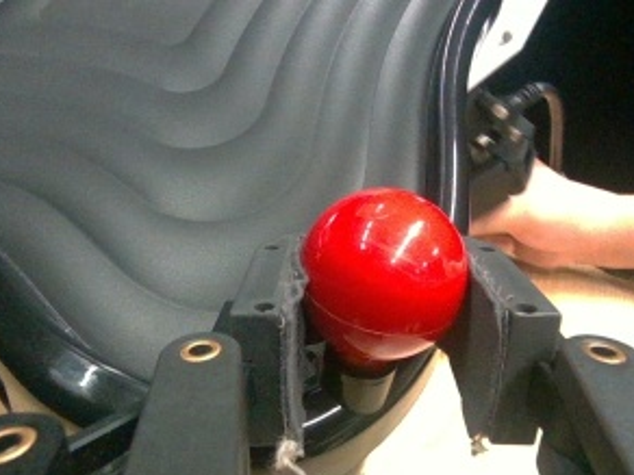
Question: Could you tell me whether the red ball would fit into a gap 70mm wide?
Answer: yes

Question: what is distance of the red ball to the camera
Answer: 83mm

